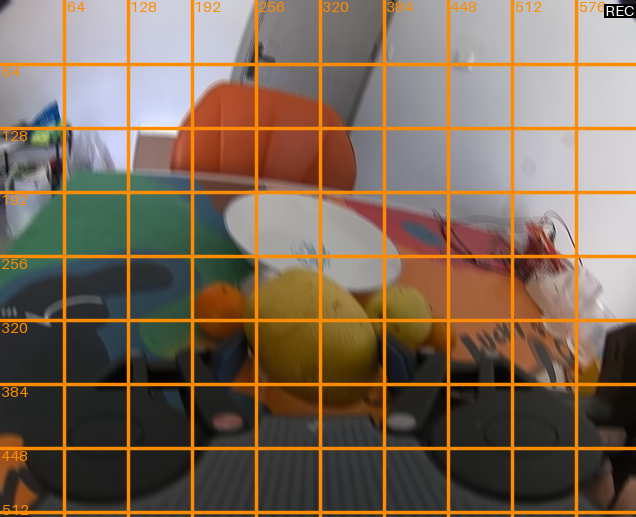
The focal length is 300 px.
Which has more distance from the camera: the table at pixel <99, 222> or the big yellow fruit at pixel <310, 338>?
the table
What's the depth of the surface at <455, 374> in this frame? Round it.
9 cm
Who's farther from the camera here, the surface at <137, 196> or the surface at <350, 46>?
the surface at <350, 46>
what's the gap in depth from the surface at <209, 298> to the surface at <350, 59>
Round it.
140 cm
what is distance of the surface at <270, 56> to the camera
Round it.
145 cm
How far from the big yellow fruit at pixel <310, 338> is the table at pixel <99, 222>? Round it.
31 cm
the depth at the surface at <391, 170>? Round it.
152 cm
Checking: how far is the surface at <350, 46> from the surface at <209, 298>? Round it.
200 cm
